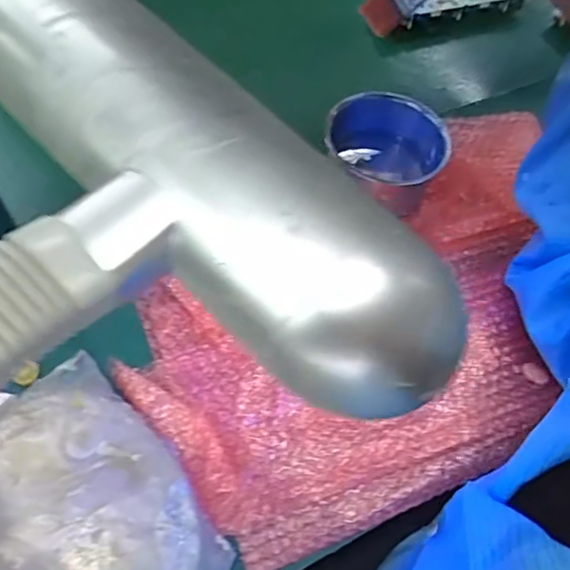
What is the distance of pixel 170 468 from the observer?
16.50 inches

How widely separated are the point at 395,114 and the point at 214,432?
0.391m

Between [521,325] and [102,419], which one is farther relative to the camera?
[521,325]

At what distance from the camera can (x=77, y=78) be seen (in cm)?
22.8

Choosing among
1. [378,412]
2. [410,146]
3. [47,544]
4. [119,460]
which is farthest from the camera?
[410,146]

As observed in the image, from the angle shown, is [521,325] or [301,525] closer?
[301,525]

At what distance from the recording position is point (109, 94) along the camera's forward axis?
0.222 meters

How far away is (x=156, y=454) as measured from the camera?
16.57 inches

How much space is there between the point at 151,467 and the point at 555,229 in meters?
0.387

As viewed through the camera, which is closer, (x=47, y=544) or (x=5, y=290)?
(x=5, y=290)

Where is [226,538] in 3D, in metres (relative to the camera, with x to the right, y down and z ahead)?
(-0.044, 0.191, 0.421)

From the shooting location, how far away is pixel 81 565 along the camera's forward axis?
36.2cm

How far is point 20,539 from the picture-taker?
1.195ft

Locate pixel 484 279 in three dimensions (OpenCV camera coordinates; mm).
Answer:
(199, -5, 556)

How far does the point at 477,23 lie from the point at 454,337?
0.769 metres

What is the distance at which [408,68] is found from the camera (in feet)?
2.905

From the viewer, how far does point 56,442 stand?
40.7 centimetres

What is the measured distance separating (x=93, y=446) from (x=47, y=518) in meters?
0.056

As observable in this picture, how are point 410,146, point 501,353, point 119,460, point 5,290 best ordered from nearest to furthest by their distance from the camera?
1. point 5,290
2. point 119,460
3. point 501,353
4. point 410,146

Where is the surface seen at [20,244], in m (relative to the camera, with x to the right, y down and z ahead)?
(-0.090, -0.014, 0.189)

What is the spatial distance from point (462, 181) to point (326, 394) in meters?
0.468

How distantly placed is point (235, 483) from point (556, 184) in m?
0.366

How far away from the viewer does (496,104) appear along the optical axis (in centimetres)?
70.6
